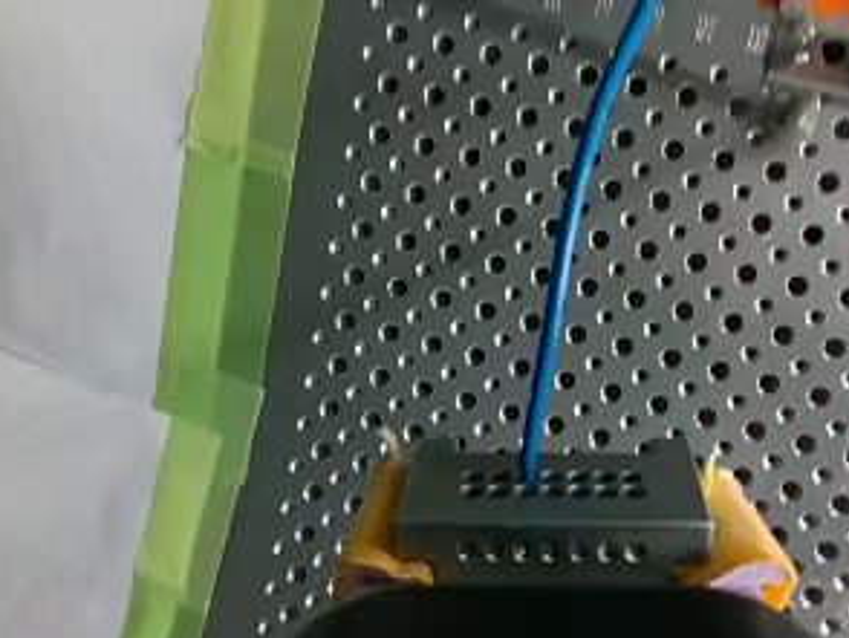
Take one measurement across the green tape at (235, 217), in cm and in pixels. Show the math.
True span ≈ 4.8 cm
Edges: (164, 337), (264, 353)
Span in the image = √((264 - 164)² + (353 - 337)²) = 101 px
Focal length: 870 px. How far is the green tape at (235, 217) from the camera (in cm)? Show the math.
Depth = focal length × true span / span in the image = 870 × 4.8 / 101 = 41.3 cm
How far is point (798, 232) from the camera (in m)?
0.34
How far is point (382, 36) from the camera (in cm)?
35.6
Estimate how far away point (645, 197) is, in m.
0.35
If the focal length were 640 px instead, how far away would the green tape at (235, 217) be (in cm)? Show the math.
Depth = focal length × true span / span in the image = 640 × 4.8 / 101 = 30.4 cm
